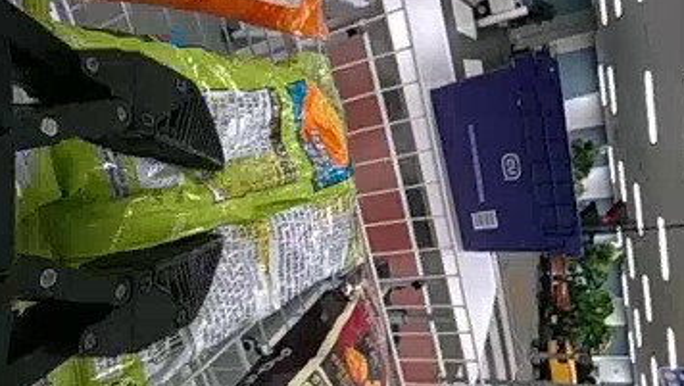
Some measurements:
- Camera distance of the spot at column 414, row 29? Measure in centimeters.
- Somewhere near 108.9 centimeters.
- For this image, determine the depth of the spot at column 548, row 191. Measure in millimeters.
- 1069 millimeters from the camera.
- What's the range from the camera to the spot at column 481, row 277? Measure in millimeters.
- 1424 millimeters.
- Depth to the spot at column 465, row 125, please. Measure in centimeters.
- Looks like 112.7 centimeters.
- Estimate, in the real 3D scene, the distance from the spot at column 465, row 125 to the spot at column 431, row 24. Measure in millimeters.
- About 340 millimeters.
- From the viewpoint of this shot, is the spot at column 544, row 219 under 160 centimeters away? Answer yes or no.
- Yes
